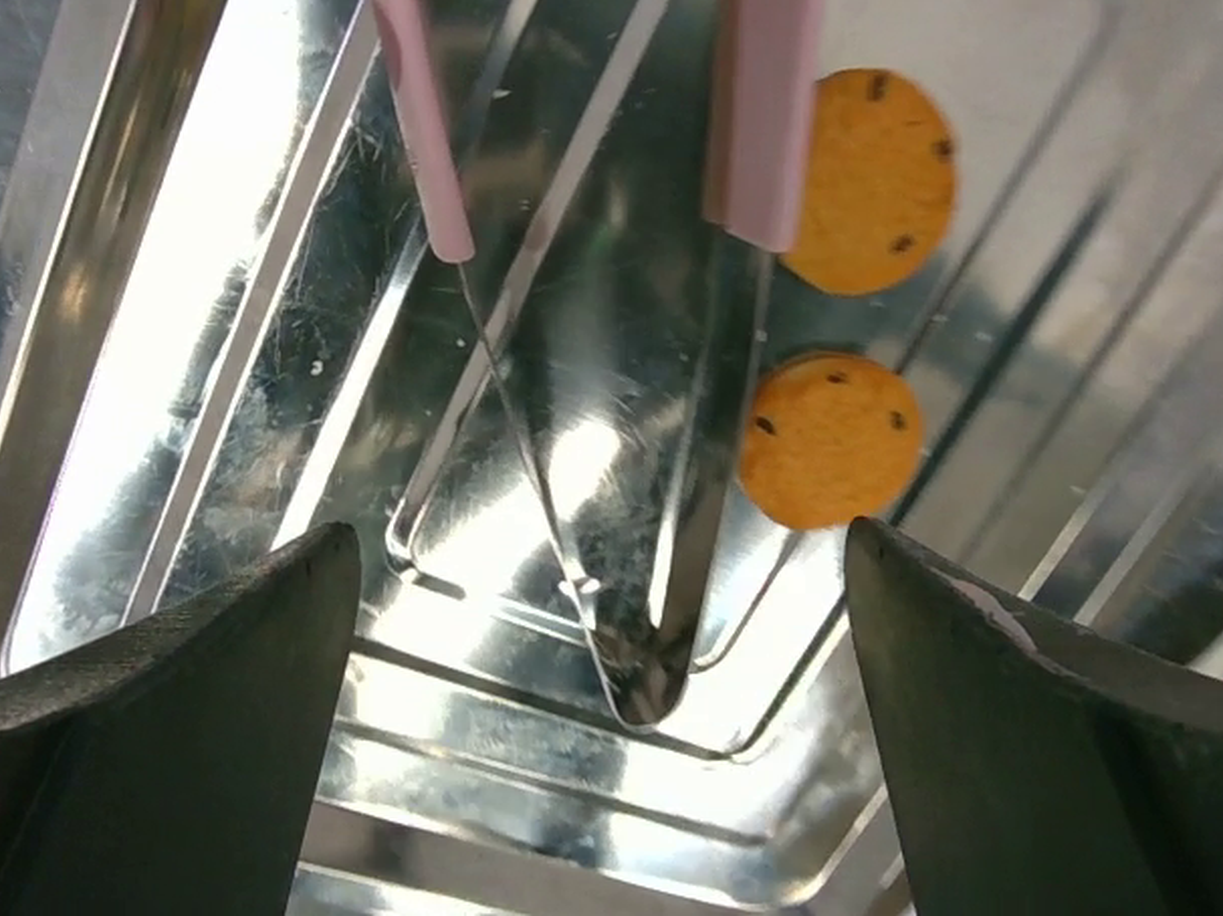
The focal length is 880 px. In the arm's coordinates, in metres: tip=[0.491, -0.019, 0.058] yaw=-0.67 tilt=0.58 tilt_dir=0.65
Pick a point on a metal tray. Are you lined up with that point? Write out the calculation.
Metal tray: at (223, 382)
Going straight down, the gripper lands at: (565, 454)
Offset right in the image ≈ -0.068 m
Offset up in the image ≈ 0.020 m
Image right, in the arm's axes = (cos(yaw), sin(yaw)) = (cos(-0.67), sin(-0.67)) = (0.784, -0.621)
Image up, in the arm's axes = (-sin(yaw), cos(yaw)) = (0.621, 0.784)
Move = offset right × image right + offset up × image up = -0.068 × (0.784, -0.621) + 0.020 × (0.621, 0.784) = (-0.041, 0.058) m
Target = tip + move = (0.491, -0.019) + (-0.041, 0.058) = (0.450, 0.039) m
Distance to move = √((-0.041)² + 0.058²) = 0.071 m
Lined up (within 0.02 m)? 0.071 ≥ 0.02, so no
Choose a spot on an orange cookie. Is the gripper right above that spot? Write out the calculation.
Orange cookie: at (830, 450)
Going straight down, the gripper lands at: (565, 454)
Offset right in the image ≈ 0.058 m
Offset up in the image ≈ 0.000 m
Image right, in the arm's axes = (cos(yaw), sin(yaw)) = (cos(-0.67), sin(-0.67)) = (0.784, -0.621)
Image up, in the arm's axes = (-sin(yaw), cos(yaw)) = (0.621, 0.784)
Move = offset right × image right + offset up × image up = 0.058 × (0.784, -0.621) + 0.000 × (0.621, 0.784) = (0.045, -0.036) m
Target = tip + move = (0.491, -0.019) + (0.045, -0.036) = (0.536, -0.055) m
Distance to move = √(0.045² + (-0.036)²) = 0.058 m
Lined up (within 0.02 m)? 0.058 ≥ 0.02, so no
